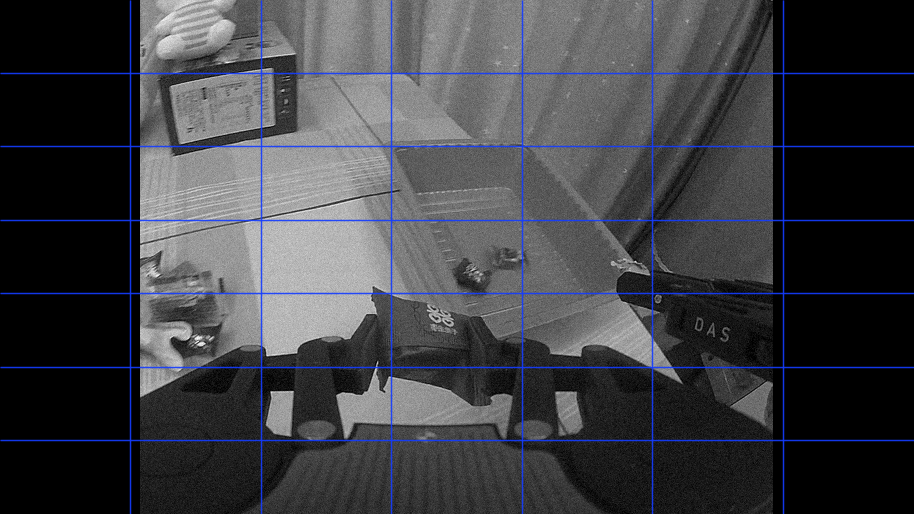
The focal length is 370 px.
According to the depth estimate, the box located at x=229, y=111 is 426 millimeters from the camera.
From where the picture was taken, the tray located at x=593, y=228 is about 410 millimeters away.
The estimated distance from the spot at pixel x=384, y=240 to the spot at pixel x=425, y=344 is 288 millimeters.
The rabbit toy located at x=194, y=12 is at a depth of 320 millimeters.
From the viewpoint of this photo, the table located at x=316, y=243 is 382 millimeters away.
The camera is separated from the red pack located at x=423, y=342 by 136 millimeters.
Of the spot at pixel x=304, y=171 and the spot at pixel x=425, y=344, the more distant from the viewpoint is the spot at pixel x=304, y=171.
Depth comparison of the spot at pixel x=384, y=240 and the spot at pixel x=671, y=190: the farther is the spot at pixel x=671, y=190.
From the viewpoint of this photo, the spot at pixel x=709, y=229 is 986 millimeters away.
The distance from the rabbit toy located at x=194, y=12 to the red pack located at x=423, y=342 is 521 millimeters.
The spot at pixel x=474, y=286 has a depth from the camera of 384 millimeters.
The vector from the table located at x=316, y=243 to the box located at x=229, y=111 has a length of 259 millimeters.
